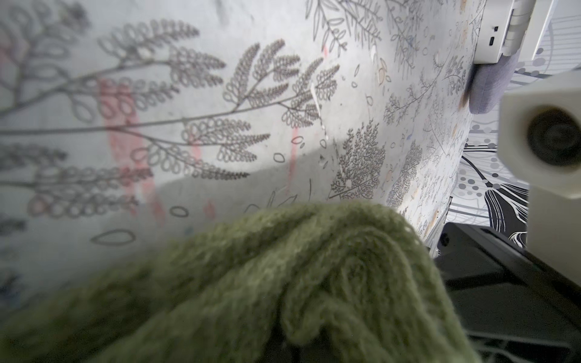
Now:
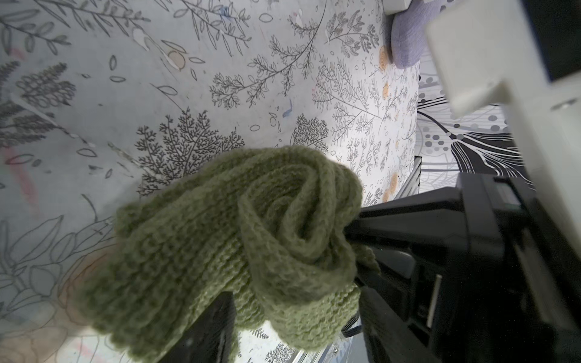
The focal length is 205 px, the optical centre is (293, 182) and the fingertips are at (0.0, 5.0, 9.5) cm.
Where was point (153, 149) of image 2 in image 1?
[348, 150]
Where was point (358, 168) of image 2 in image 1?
[423, 198]
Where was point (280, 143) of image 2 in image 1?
[399, 162]
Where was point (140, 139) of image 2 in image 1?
[346, 139]
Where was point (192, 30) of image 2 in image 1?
[394, 53]
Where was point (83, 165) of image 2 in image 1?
[318, 153]
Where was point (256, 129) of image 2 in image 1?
[393, 146]
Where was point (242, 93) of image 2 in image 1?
[397, 113]
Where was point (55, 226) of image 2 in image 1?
[291, 203]
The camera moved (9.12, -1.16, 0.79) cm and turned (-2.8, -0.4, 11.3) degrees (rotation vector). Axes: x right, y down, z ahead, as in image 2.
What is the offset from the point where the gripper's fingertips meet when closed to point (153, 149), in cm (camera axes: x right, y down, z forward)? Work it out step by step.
Match in image 1: (348, 150)
Lens distortion: small
Without the rotation = (348, 150) rotated by (2.8, 0.4, -11.3) degrees = (342, 129)
Disparity in x = 342 - 153 = 189 px
Pixels from centre = 342 - 293 = 49 px
Depth = (focal length · move right - pixels from centre · move ahead) / disparity = (205 · 9.12 - 49 · 0.79) / 189 = (1869.6 - 38.71) / 189 = 1830.89 / 189 = 9.7 cm
Right of the camera ≈ -6.6 cm
Down from the camera ≈ -1.4 cm
From the fingertips = (right, down, depth) - fingertips = (-6.6, -1.4, 9.7) - (0.0, 5.0, 9.5) = (-6.6, -6.4, 0.2) cm
Between the fingers? no
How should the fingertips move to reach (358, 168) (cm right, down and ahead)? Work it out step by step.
Match in image 1: (423, 198)
Lens distortion: small
Without the rotation = (423, 198) rotated by (2.8, 0.4, -11.3) degrees = (425, 162)
Disparity in x = 425 - 358 = 67 px
Pixels from centre = 425 - 293 = 132 px
Depth = (focal length · move right - pixels from centre · move ahead) / disparity = (205 · 9.12 - 132 · 0.79) / 67 = (1869.6 - 104.28) / 67 = 1765.32 / 67 = 26.3 cm
Right of the camera ≈ 8.4 cm
Down from the camera ≈ -1.6 cm
From the fingertips = (right, down, depth) - fingertips = (8.4, -1.6, 26.3) - (0.0, 5.0, 9.5) = (8.4, -6.6, 16.8) cm
Between the fingers? no
